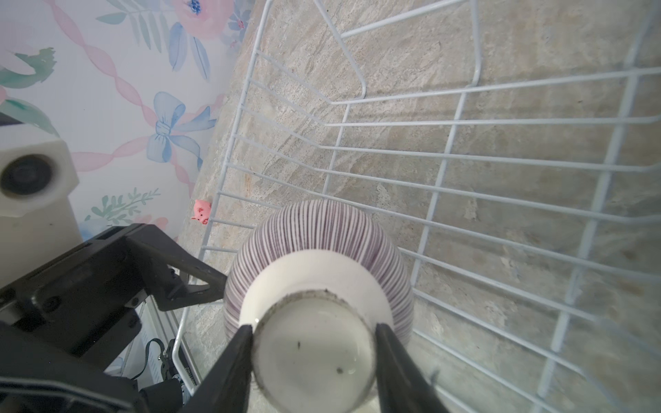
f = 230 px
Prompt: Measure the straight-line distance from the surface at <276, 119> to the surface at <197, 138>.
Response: 30.2 centimeters

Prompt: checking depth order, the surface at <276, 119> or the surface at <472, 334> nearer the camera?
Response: The surface at <472, 334>

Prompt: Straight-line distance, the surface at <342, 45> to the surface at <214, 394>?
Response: 26.1 centimeters

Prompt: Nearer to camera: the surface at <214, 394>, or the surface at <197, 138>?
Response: The surface at <214, 394>

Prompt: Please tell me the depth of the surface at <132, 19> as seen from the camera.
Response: 43.3 centimeters

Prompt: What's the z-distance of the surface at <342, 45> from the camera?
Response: 22.6 centimeters

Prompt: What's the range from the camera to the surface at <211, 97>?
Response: 56.6 centimeters

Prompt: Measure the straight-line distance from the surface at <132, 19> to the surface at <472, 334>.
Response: 67.0 centimeters

